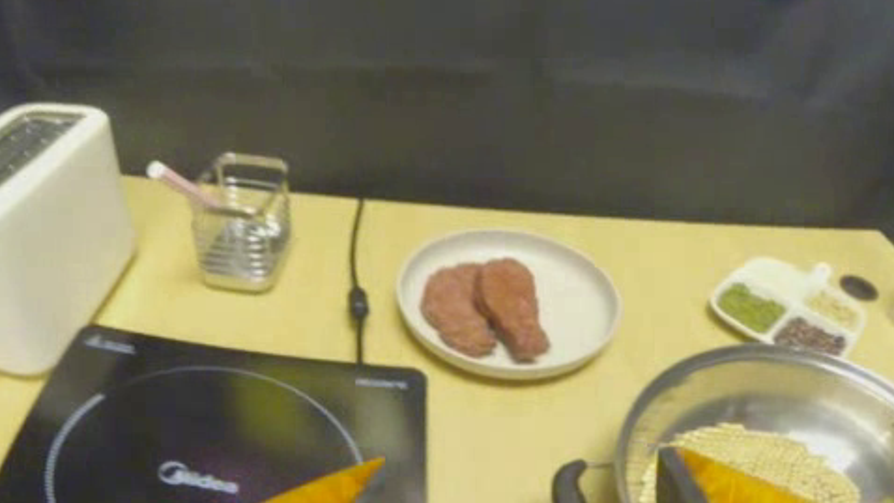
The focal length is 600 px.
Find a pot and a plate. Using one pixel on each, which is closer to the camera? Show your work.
Pot: pixel (797, 393), depth ≈ 44.1 cm
Plate: pixel (573, 287), depth ≈ 62.1 cm
Compare the depths: 44.1 < 62.1
Closer: pot
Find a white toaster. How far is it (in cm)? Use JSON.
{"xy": [40, 244], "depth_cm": 34.9}
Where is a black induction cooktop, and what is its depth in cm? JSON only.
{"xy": [173, 431], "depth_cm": 30.9}
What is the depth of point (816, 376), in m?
0.442
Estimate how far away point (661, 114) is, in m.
0.760
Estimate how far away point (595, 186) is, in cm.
79.9
